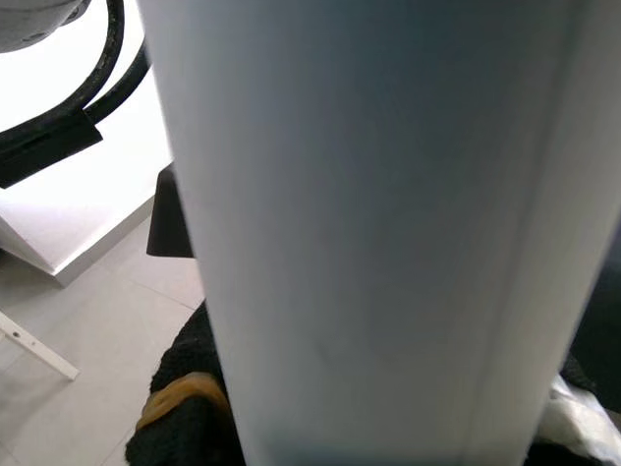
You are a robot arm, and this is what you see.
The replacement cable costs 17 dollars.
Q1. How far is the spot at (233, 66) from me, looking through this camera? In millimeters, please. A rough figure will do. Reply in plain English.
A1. The camera is 42 millimeters from the spot at (233, 66).

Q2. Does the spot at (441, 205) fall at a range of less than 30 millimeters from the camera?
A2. no

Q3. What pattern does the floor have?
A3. Pale tiles with thin seams

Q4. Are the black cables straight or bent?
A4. Bent in a curve

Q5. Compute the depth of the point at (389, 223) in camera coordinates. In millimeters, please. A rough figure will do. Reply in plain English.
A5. I'd estimate 44 millimeters.

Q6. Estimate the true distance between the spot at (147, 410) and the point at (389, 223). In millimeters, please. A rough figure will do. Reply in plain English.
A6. Best guess: 50 millimeters.

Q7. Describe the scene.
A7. A large, smooth grey surface very close to the camera blocks most of the view. Around it are black cables at the upper left, a white wall, a pale tiled floor, and dark fuzzy material with a tan band at the bottom. A white strip with small holes also shows at the left edge.

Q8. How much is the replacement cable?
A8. The replacement cable costs 17 dollars.

